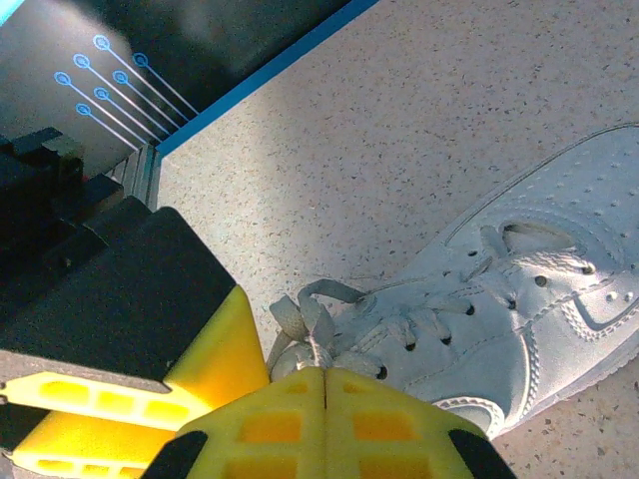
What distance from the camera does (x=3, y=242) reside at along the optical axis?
9.3 centimetres

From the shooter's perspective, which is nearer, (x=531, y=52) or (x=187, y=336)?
(x=187, y=336)

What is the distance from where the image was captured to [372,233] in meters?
0.27

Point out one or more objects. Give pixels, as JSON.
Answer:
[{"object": "lace", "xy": [316, 344]}]

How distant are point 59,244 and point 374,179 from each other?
0.23 meters

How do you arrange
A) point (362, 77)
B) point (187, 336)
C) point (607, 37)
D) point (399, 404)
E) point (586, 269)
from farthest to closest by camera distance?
point (362, 77) → point (607, 37) → point (586, 269) → point (187, 336) → point (399, 404)

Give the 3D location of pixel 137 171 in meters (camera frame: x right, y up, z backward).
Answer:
(-0.254, 0.100, -0.538)

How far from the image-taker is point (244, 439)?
66 millimetres

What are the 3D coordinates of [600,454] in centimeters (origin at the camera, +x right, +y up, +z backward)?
(11.3, -8.5, -15.6)

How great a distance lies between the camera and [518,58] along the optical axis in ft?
0.90

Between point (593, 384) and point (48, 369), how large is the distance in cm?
19.8

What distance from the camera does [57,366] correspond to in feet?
0.26

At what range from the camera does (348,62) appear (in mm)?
387

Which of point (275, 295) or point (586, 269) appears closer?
point (586, 269)

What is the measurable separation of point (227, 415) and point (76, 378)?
0.04 meters

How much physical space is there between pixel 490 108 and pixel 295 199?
16.3cm

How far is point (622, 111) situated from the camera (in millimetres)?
218

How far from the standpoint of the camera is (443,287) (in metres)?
0.14
